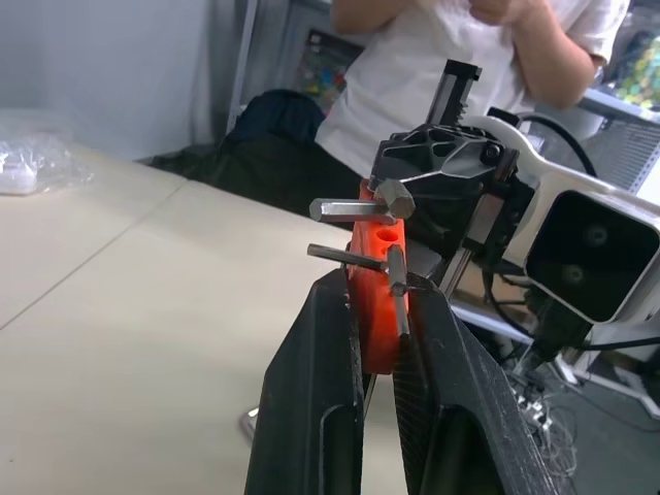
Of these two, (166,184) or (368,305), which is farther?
(166,184)

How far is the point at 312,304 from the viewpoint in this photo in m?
0.08

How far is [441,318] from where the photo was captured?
7.5 centimetres

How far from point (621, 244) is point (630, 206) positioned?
0.01 m

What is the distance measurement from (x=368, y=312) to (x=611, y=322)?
113mm

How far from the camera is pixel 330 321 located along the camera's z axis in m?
0.07

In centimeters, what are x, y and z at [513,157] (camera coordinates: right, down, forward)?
(6.8, -3.5, 15.2)

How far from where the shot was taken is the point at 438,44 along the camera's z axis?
27.05 inches

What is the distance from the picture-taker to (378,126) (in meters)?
0.77

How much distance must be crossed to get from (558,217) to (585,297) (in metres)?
0.03

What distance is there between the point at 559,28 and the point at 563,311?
27.72 inches

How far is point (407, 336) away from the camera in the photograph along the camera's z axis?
0.07 metres

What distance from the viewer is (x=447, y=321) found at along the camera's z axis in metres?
0.07

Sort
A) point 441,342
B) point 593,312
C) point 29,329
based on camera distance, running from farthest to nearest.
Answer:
point 29,329 > point 593,312 > point 441,342

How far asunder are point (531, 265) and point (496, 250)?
0.047 ft

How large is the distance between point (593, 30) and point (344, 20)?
0.44 meters

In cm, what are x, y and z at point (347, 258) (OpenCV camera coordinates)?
(0.3, 0.2, 8.6)

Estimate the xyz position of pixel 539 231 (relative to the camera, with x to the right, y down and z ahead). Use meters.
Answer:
(0.082, -0.007, 0.159)

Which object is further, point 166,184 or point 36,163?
point 166,184

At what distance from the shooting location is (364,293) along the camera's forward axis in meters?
0.08

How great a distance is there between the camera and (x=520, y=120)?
197mm

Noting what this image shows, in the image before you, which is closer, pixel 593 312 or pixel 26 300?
pixel 593 312

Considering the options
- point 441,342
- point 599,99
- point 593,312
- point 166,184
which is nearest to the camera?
point 441,342
